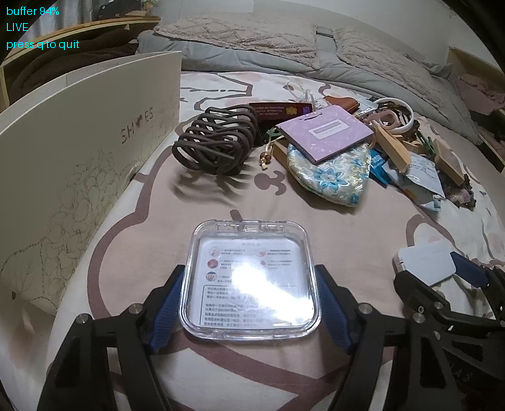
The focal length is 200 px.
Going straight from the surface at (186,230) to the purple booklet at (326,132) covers 16 cm.
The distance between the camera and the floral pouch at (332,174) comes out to 16 cm.
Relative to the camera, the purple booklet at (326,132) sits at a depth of 19 cm.
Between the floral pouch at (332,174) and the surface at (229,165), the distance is 9 cm.
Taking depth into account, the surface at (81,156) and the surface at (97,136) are 2 cm apart.
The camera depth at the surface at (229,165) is 16 cm.
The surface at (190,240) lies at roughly 13 cm from the camera.
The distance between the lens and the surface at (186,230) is 13 cm.
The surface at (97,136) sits 11 cm from the camera.
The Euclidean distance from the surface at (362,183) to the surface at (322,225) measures 6 cm.
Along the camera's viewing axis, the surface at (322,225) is 15 cm out.
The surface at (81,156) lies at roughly 10 cm from the camera.
